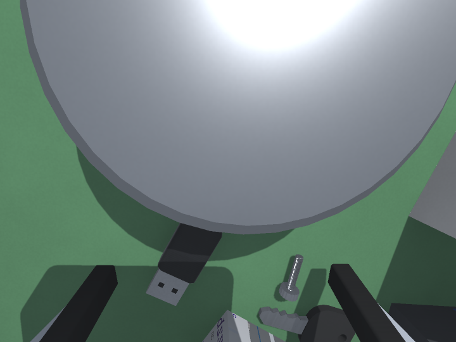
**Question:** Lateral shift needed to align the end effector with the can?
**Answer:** About 4 millimetres to the right, I think.

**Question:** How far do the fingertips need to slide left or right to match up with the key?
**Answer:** Around 35 millimetres to the right.

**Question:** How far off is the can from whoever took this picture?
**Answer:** It's roughly 42 millimetres from the lens.

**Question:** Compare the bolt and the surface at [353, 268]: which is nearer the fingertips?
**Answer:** The bolt is nearest.

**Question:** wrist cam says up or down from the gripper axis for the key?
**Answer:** Down, in the camera frame.

